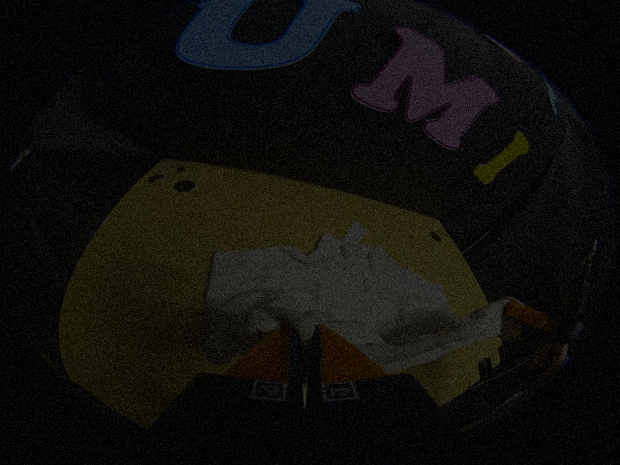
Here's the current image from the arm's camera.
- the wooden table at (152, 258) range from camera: 29.7 centimeters
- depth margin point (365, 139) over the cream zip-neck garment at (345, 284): 6.8 centimeters
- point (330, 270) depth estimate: 38.8 centimeters
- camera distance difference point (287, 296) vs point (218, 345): 9.2 centimeters
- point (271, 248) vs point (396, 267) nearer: point (271, 248)
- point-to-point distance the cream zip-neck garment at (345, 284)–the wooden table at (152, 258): 37.1 centimeters
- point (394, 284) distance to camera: 41.1 centimeters
